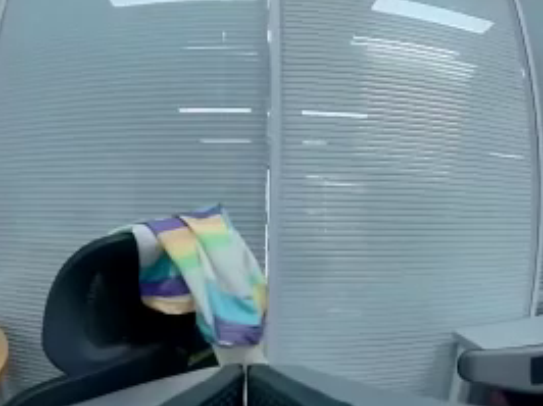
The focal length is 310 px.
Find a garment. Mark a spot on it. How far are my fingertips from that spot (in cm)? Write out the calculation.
Where the fingertips would meet: pixel (261, 358), depth ≈ 11.0 cm
Garment: pixel (207, 274), depth ≈ 32.7 cm
Ahead = object depth - fingertip depth = 32.7 - 11.0 = 21.7 cm
Right of the fingertips ≈ -4.3 cm
Down from the fingertips ≈ 0.8 cm
Straight-line distance = sqrt(ahead^2 + right^2 + down^2) = sqrt(21.7^2 + (-4.3)^2 + 0.8^2) = 22.1 cm
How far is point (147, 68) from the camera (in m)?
0.94
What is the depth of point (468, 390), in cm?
84.5
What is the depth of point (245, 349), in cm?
32.8
